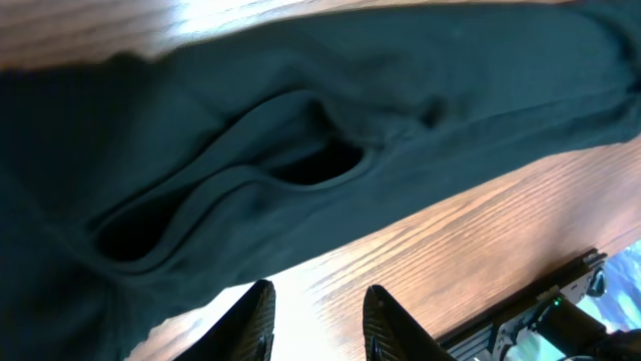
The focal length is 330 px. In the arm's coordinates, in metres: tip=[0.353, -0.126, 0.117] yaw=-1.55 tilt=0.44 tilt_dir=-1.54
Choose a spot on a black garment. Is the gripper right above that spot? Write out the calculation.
Black garment: pixel (203, 164)
Where the gripper would land: (234, 157)
Offset right in the image ≈ -0.018 m
Offset up in the image ≈ -0.002 m
Image right, in the arm's axes = (cos(yaw), sin(yaw)) = (cos(-1.55), sin(-1.55)) = (0.021, -1.000)
Image up, in the arm's axes = (-sin(yaw), cos(yaw)) = (1.000, 0.021)
Move = offset right × image right + offset up × image up = -0.018 × (0.021, -1.000) + (-0.002) × (1.000, 0.021) = (-0.002, 0.018) m
New position = tip + move = (0.353, -0.126) + (-0.002, 0.018) = (0.351, -0.108) m
Distance to move = √((-0.002)² + 0.018²) = 0.018 m
Lined up (within 0.02 m)? 0.018 < 0.02, so yes
